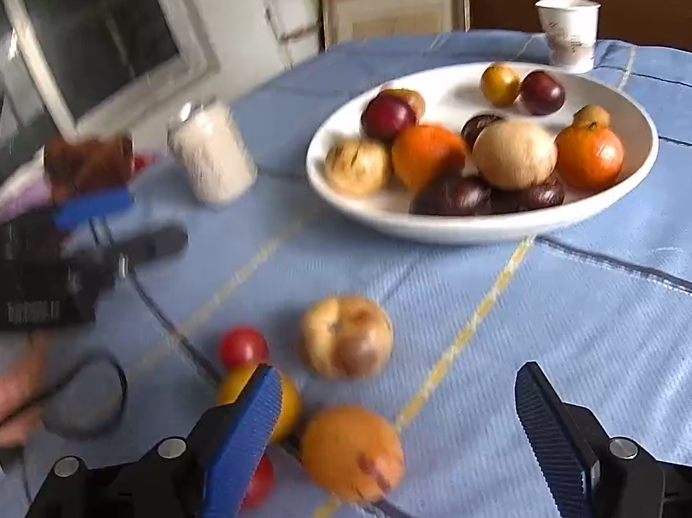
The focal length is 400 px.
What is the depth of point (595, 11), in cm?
34.6
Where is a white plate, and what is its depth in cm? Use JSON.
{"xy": [449, 89], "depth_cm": 36.1}
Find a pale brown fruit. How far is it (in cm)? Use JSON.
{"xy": [345, 331], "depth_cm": 17.1}
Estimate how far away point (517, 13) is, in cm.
106.7
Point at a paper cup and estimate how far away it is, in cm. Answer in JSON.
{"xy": [568, 19], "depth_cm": 35.1}
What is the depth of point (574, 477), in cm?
7.0
